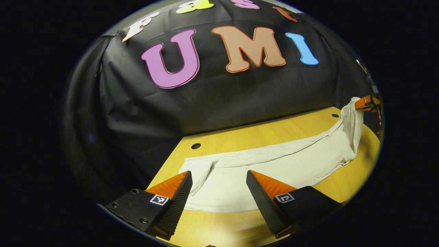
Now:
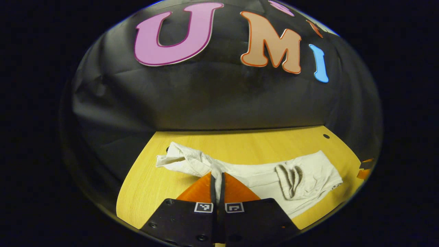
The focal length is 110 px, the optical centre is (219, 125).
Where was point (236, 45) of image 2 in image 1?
[219, 59]
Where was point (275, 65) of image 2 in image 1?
[257, 64]
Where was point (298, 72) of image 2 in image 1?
[283, 63]
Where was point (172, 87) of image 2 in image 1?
[187, 101]
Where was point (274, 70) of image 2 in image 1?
[260, 68]
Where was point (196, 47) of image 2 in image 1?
[193, 69]
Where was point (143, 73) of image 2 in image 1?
[164, 94]
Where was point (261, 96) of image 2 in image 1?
[256, 93]
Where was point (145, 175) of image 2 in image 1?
[175, 165]
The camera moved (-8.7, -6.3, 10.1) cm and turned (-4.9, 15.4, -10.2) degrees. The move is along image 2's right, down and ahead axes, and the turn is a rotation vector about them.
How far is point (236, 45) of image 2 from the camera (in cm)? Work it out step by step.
Match in image 1: (219, 59)
Lens distortion: too large to triangulate
Depth by eye: about 24.5 cm
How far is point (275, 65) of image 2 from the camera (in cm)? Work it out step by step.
Match in image 1: (257, 64)
Lens distortion: too large to triangulate
Depth by eye: about 30.4 cm
